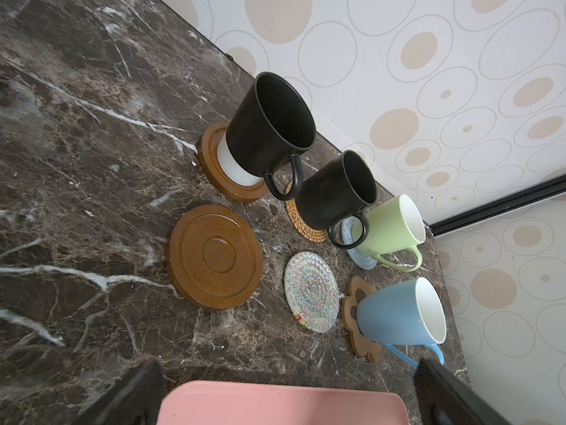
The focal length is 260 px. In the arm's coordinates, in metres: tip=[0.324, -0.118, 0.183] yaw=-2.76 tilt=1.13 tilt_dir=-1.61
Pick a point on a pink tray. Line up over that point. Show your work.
Pink tray: at (218, 418)
Spot straight below the gripper: (146, 382)
Error right in the image ≈ 0.066 m
Error up in the image ≈ -0.027 m
Image right, in the arm's axes = (cos(yaw), sin(yaw)) = (cos(-2.76), sin(-2.76)) = (-0.928, -0.372)
Image up, in the arm's axes = (-sin(yaw), cos(yaw)) = (0.372, -0.928)
Move = error right * image right + error up * image up = 0.066 * (-0.928, -0.372) + (-0.027) * (0.372, -0.928) = (-0.071, 0.001) m
Goal = tip + move = (0.324, -0.118) + (-0.071, 0.001) = (0.253, -0.117) m
Distance to move = sqrt((-0.071)^2 + 0.001^2) = 0.071 m
Lined up before the move (within 0.02 m)? 0.071 >= 0.02, so no
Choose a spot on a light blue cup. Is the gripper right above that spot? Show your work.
Light blue cup: at (401, 317)
Spot straight below the gripper: (146, 382)
Error right in the image ≈ 0.274 m
Error up in the image ≈ 0.069 m
Image right, in the arm's axes = (cos(yaw), sin(yaw)) = (cos(-2.76), sin(-2.76)) = (-0.928, -0.372)
Image up, in the arm's axes = (-sin(yaw), cos(yaw)) = (0.372, -0.928)
Move = error right * image right + error up * image up = 0.274 * (-0.928, -0.372) + 0.069 * (0.372, -0.928) = (-0.229, -0.166) m
Goal = tip + move = (0.324, -0.118) + (-0.229, -0.166) = (0.095, -0.284) m
Distance to move = sqrt((-0.229)^2 + (-0.166)^2) = 0.283 m
Lined up (within 0.02 m)? 0.283 >= 0.02, so no
